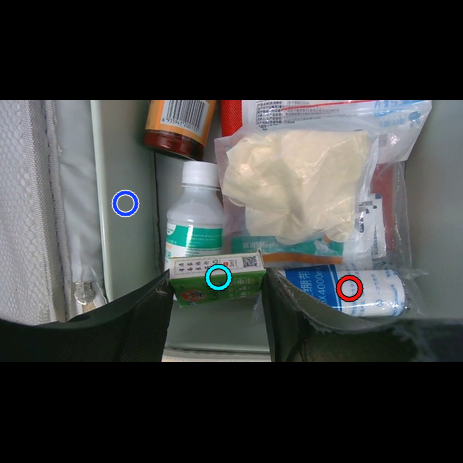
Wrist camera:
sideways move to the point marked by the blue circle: 64 mm to the left
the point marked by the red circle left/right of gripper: Right
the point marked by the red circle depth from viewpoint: 150 mm
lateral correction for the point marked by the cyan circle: 1 mm to the left
